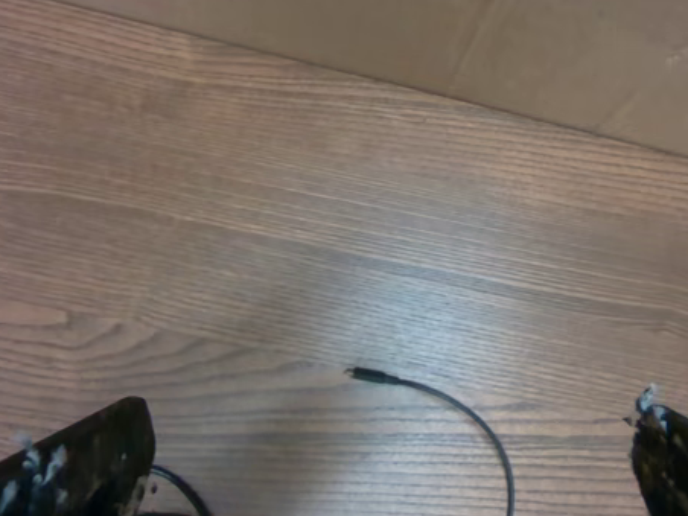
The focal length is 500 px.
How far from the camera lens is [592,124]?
434mm

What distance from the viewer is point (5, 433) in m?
0.375

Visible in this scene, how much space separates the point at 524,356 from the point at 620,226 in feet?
0.508

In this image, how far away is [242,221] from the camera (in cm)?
41.6

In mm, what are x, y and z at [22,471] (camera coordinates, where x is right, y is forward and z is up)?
(-42, 70, -28)

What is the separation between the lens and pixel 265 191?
422 mm

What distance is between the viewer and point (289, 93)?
44.2 cm

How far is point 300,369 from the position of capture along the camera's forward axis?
392mm

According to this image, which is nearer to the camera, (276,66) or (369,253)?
(369,253)

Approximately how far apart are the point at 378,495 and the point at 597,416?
0.191 meters

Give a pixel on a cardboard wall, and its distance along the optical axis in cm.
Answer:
(641, 46), 33.3 cm

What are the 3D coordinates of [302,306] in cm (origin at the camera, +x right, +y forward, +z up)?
(-3.2, 40.3, -3.9)

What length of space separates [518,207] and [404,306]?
13.8cm

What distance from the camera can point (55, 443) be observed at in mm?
77

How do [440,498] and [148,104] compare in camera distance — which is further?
[148,104]

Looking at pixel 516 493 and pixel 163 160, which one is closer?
pixel 516 493

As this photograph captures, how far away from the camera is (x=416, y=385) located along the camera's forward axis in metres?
0.392

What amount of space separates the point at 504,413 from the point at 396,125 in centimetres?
26.3
